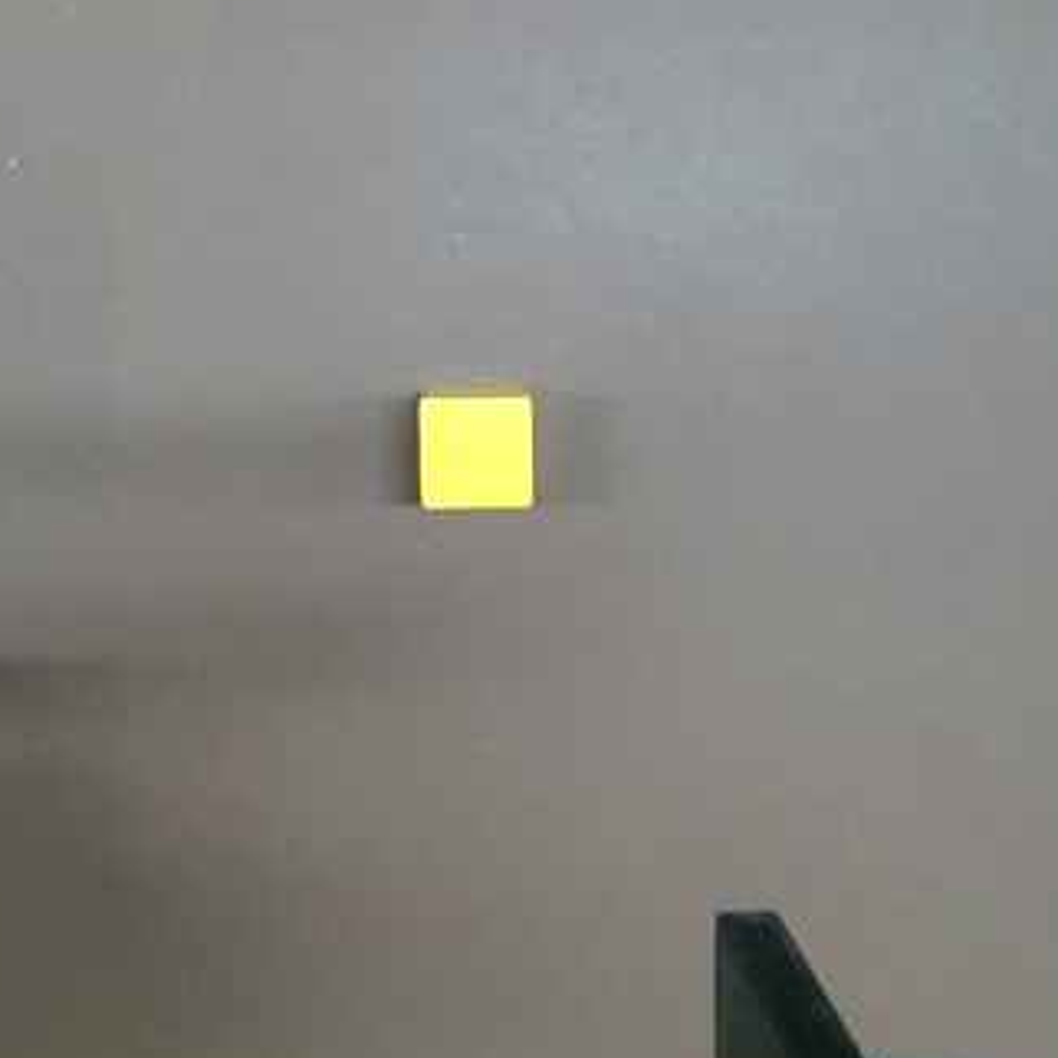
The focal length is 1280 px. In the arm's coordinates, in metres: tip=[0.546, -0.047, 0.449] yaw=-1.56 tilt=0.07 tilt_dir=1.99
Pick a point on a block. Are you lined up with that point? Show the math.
Block: at (471, 428)
Where the gripper would land: (451, 477)
Offset right in the picture ≈ 0.008 m
Offset up in the picture ≈ 0.022 m
Picture right, in the arm's axes = (cos(yaw), sin(yaw)) = (cos(-1.56), sin(-1.56)) = (0.011, -1.000)
Picture up, in the arm's axes = (-sin(yaw), cos(yaw)) = (1.000, 0.011)
Move = offset right × picture right + offset up × picture up = 0.008 × (0.011, -1.000) + 0.022 × (1.000, 0.011) = (0.022, -0.008) m
New position = tip + move = (0.546, -0.047) + (0.022, -0.008) = (0.568, -0.055) m
Distance to move = √(0.022² + (-0.008)²) = 0.023 m
Lined up (within 0.02 m)? 0.023 ≥ 0.02, so no
